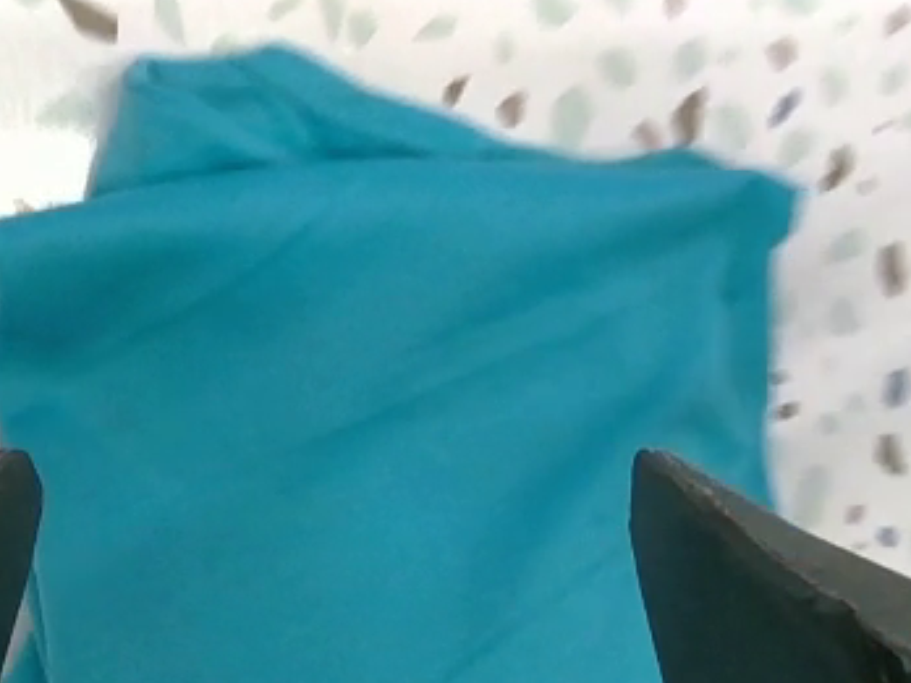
How much reach is still needed along the approach axis to get level with the hemmed teal cloth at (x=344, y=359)? In centimeters, please. Answer in a sentence.
Answer: In the gripper's forward direction, the gap from the tips to the hemmed teal cloth measures 8.1 centimetres.
